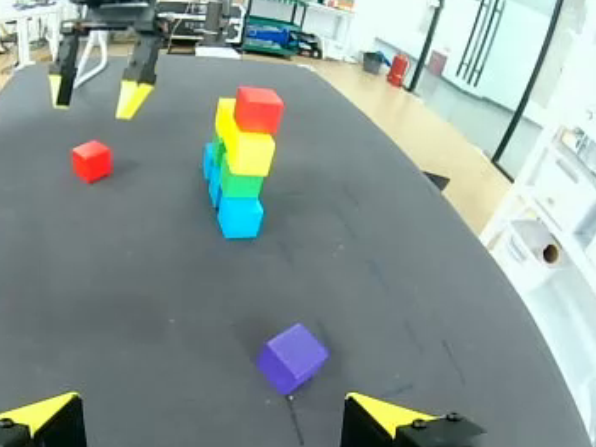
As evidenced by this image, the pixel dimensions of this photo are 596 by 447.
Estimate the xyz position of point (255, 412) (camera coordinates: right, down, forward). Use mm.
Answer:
(-23, 116, 199)

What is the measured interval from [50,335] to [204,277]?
0.125 m

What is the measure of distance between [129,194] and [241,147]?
0.130 metres

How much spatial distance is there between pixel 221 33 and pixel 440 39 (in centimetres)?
283.1

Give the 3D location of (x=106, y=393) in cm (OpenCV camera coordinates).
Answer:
(-11.3, 10.2, 17.6)

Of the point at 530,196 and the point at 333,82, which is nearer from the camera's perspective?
the point at 530,196

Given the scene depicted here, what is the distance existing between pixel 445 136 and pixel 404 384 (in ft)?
11.580

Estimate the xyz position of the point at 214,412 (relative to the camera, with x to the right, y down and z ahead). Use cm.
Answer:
(-4.7, 11.3, 19.0)

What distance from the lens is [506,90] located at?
3133mm

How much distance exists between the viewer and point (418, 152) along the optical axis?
107.56 inches

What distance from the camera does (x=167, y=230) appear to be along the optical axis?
0.973 ft

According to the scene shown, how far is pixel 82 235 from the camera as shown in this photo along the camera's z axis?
26.5 cm

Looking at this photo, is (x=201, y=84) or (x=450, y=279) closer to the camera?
(x=450, y=279)

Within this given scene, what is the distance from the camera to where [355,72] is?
4192 millimetres

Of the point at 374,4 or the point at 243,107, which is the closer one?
the point at 243,107

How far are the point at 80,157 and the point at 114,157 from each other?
5.6cm

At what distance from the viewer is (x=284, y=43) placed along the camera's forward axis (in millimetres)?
3851

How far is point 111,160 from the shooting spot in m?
0.332

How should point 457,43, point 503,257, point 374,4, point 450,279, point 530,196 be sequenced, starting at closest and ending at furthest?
point 450,279, point 530,196, point 503,257, point 457,43, point 374,4

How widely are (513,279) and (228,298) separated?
158.3 cm

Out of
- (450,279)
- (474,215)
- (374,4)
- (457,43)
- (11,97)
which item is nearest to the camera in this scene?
(450,279)

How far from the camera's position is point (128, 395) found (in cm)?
18.0

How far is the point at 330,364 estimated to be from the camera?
0.241m
